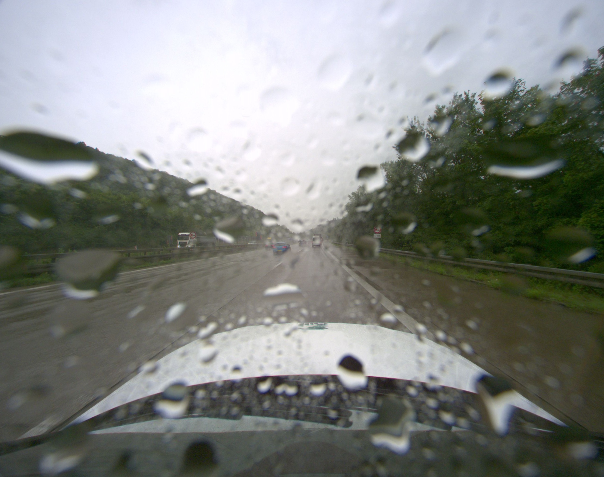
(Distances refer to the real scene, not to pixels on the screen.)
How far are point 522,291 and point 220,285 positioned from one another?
8753 mm

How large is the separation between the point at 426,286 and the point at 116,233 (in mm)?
51545

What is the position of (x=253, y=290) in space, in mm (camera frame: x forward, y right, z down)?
(7054, -1659, 1628)

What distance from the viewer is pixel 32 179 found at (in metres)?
33.0

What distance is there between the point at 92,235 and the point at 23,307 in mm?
40351

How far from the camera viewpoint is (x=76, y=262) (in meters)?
10.7

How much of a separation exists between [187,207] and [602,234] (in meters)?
27.1

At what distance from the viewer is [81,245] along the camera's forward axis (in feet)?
112

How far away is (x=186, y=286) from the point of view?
22761mm

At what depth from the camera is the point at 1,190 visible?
28.5 m

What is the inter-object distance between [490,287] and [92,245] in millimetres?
48614

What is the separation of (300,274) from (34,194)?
42627 millimetres

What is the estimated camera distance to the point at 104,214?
3979cm

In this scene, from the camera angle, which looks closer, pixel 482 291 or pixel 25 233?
pixel 482 291

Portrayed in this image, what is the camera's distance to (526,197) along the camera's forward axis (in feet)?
33.6

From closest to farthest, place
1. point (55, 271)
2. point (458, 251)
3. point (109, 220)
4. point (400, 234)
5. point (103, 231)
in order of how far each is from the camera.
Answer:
point (55, 271)
point (458, 251)
point (400, 234)
point (103, 231)
point (109, 220)

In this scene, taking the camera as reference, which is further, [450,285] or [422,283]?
[422,283]

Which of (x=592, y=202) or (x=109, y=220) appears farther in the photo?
(x=109, y=220)

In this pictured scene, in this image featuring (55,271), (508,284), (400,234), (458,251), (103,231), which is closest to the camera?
(508,284)

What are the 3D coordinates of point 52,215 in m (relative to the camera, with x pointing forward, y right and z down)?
(33.84, -37.97, -3.16)

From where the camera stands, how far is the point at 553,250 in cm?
942

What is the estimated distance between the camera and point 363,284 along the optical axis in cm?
769

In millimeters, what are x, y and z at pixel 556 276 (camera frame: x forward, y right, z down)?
(5601, 6204, 957)
